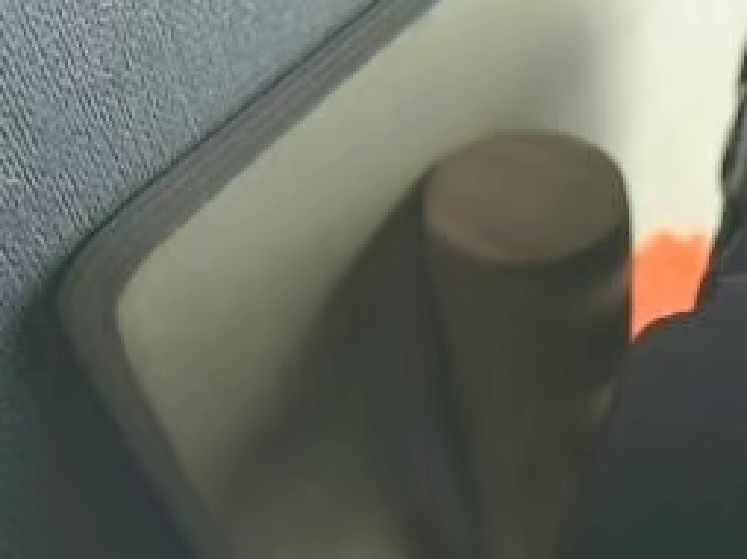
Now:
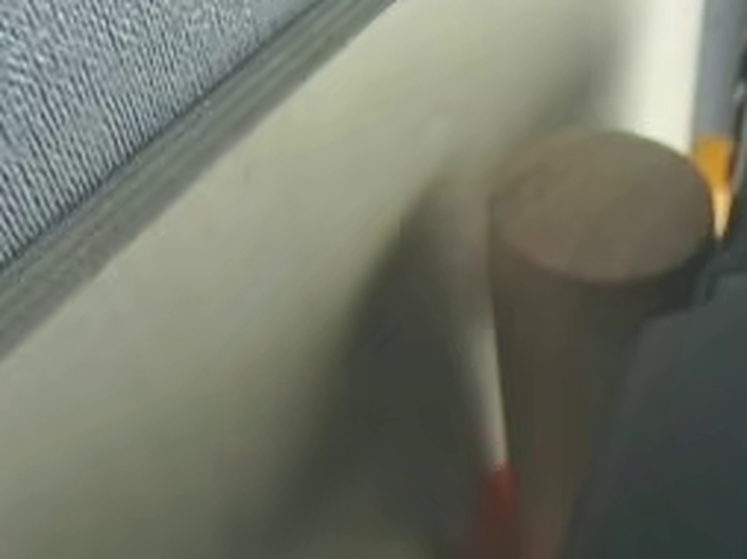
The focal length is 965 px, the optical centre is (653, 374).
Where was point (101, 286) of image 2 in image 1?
out of view
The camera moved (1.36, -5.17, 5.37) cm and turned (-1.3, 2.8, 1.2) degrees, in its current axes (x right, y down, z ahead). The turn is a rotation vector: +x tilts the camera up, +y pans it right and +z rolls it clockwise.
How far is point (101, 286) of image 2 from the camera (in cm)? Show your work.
Match in image 1: out of view, so can't triangulate
Estimated depth: about 7.0 cm
